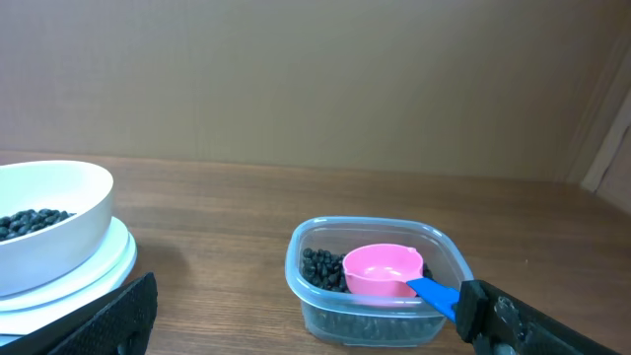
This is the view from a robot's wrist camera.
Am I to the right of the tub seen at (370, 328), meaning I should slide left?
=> No.
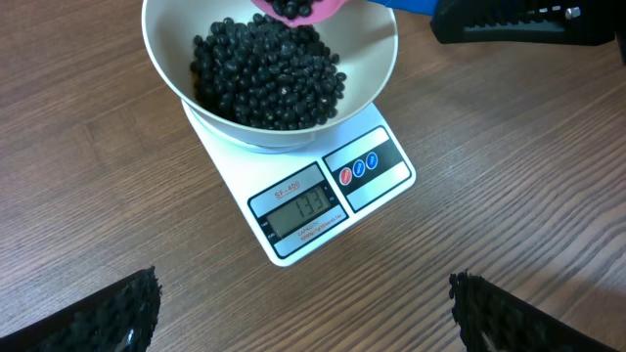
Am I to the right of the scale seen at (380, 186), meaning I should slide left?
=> No.
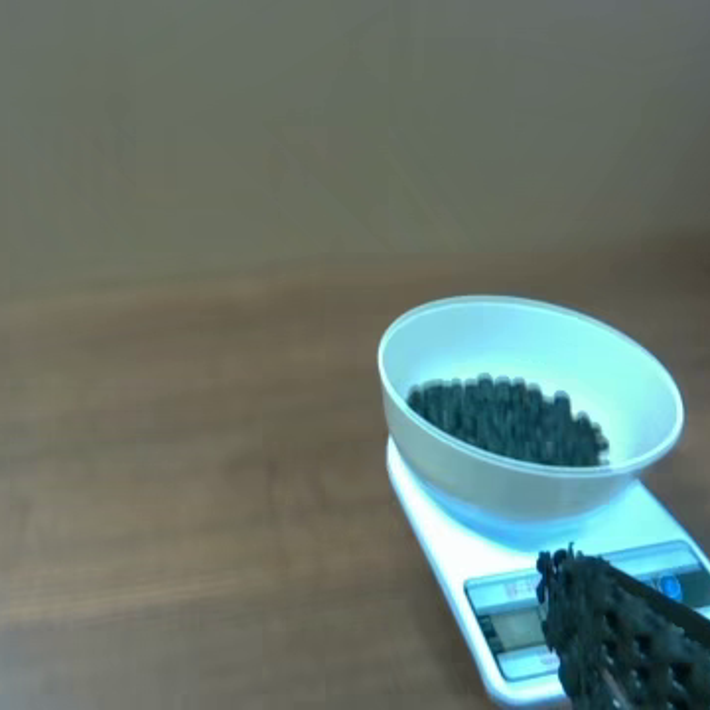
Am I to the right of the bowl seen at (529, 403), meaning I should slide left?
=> No.
